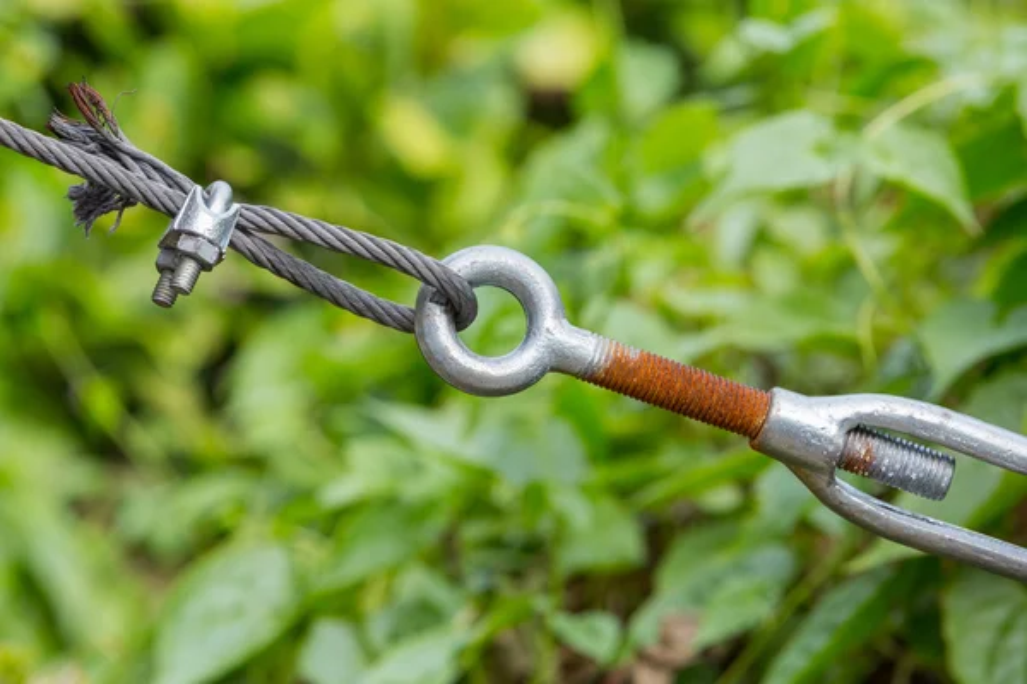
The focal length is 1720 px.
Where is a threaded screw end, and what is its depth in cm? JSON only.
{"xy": [897, 462], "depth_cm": 44.5}
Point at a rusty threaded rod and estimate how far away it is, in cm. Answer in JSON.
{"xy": [637, 373], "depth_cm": 44.1}
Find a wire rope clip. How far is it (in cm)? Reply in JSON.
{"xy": [195, 241], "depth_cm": 43.0}
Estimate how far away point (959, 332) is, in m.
0.63
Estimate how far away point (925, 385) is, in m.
0.64
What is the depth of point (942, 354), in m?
0.61
